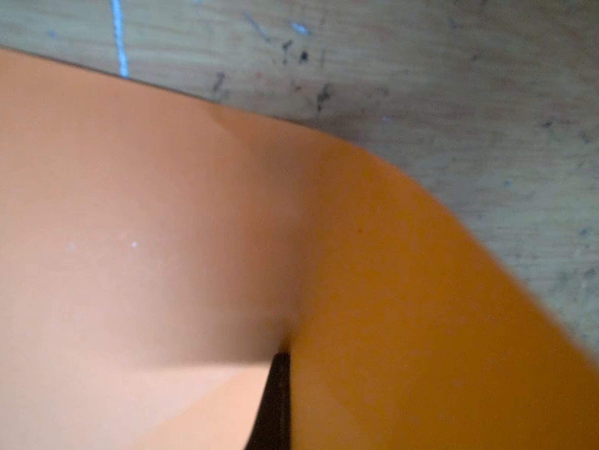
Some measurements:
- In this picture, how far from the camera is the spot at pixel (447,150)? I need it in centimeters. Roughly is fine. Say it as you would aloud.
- Eight centimetres
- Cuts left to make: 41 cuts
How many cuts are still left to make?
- There are 41 cuts left to make.
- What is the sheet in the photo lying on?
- The orange sheet is on a scuffed, marked wooden surface.
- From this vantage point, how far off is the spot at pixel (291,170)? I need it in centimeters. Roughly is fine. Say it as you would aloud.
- Seven centimetres
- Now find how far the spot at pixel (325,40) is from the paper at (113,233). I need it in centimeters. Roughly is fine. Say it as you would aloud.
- Seven centimetres
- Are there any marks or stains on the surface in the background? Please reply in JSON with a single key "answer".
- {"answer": "yes"}
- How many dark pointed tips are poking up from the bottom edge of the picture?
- Just one.
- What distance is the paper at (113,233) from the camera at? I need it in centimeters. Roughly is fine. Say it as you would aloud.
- Six centimetres
